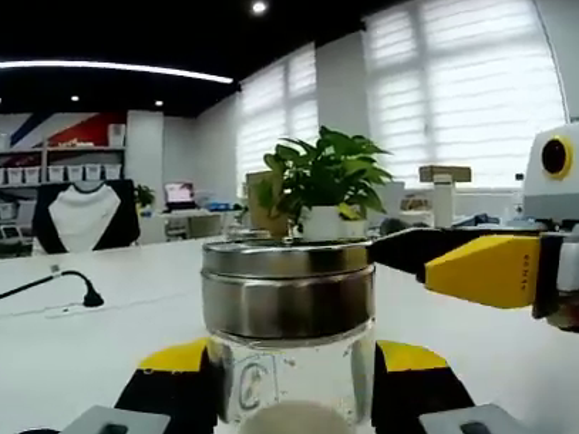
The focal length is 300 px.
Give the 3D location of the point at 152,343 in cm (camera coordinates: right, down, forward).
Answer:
(-15.9, 14.7, 30.0)

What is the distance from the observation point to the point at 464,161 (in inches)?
76.54

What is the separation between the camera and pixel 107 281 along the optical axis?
53.5cm

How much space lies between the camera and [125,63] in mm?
2828

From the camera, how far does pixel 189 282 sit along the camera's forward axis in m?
0.552

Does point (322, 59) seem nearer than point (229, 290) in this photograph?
No

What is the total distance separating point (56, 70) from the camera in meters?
2.977

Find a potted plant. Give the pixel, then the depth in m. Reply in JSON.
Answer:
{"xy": [322, 184], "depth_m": 0.843}

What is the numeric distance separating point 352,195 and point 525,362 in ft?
2.325

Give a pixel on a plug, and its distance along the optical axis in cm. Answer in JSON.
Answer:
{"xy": [91, 296], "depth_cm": 38.4}

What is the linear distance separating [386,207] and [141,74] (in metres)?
4.422

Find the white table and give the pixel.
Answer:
(2, 350)

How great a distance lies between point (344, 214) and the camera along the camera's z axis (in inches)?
32.37

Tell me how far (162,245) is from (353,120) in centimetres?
223.0

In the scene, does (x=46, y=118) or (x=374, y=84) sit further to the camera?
(x=46, y=118)

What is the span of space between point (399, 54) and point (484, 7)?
0.923m

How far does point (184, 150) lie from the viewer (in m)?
5.064

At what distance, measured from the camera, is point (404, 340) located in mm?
294

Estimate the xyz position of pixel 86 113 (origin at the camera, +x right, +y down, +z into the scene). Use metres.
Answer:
(-3.436, -1.724, 3.961)

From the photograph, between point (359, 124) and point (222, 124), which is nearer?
point (359, 124)
